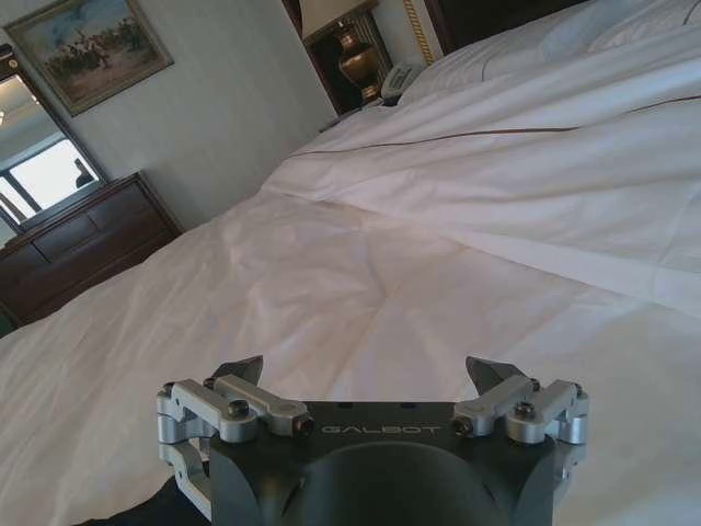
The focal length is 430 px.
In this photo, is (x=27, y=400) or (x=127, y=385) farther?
(x=27, y=400)

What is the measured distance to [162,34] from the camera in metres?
2.878

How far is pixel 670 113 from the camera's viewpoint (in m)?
0.369

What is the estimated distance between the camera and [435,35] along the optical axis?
1.871 m

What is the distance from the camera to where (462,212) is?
50.7 cm

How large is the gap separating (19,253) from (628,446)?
3.090m

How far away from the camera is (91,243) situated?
2.625 metres

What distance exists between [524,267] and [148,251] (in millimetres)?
2731

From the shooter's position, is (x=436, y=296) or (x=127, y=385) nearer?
(x=436, y=296)

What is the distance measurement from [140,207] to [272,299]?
93.84 inches

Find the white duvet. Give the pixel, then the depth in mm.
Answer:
(438,251), 579 mm

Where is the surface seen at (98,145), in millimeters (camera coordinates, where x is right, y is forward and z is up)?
(-1690, 2896, 825)

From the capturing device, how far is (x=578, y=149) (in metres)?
0.422

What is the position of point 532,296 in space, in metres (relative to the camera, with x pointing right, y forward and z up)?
(0.175, 0.400, -0.028)

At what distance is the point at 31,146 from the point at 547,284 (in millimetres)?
3321

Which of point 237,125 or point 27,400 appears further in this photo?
point 237,125

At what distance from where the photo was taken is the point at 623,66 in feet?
1.543

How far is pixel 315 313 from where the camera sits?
1.838 ft
